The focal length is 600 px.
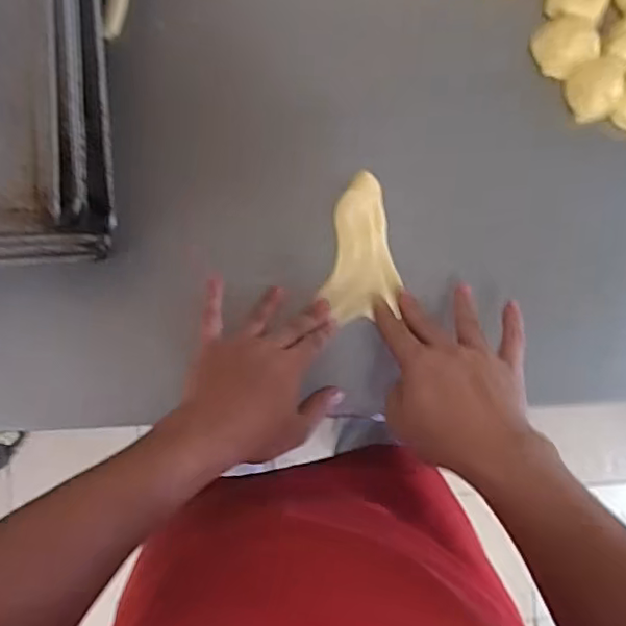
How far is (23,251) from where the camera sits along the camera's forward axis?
1.610 ft

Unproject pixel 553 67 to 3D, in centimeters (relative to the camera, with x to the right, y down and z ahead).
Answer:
(20.9, -21.3, 58.9)

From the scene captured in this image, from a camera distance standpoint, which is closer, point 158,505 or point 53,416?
point 158,505

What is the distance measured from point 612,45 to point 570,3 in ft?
0.18

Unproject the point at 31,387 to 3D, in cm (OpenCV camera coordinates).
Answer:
(-36.5, 9.9, 73.8)

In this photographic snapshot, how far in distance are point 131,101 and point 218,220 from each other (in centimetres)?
16.8

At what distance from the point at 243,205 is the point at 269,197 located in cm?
3.4

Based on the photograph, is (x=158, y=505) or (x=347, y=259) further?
(x=347, y=259)

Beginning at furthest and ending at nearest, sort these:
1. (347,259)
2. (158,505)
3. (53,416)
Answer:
(53,416), (347,259), (158,505)

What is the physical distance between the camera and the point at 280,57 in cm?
69.6

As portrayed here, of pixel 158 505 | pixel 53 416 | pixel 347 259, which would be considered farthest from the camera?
pixel 53 416

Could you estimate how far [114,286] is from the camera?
0.81m

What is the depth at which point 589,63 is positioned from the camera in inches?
23.07

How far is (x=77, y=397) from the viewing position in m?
0.79

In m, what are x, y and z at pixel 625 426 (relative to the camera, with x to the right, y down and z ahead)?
(0.716, 0.277, 1.463)

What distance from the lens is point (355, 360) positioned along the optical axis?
562 mm

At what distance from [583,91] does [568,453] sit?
1.06 m

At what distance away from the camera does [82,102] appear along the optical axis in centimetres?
42.6

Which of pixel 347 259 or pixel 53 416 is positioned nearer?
pixel 347 259

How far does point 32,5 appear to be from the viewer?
1.289 ft

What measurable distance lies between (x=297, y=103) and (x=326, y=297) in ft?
0.91

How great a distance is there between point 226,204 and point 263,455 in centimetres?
40.7

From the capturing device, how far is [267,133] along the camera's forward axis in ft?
2.41
